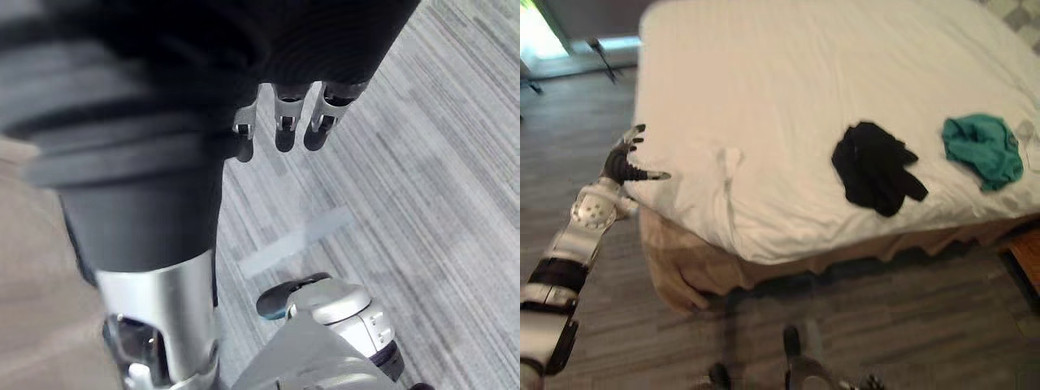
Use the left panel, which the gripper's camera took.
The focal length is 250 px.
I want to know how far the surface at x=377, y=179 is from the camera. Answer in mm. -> The camera is 584 mm from the surface at x=377, y=179.
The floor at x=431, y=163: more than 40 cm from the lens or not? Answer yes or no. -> yes
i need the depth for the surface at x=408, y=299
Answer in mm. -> I'd estimate 535 mm.
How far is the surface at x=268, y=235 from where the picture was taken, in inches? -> Around 23.8 in.
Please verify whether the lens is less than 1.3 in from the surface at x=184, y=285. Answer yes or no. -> no
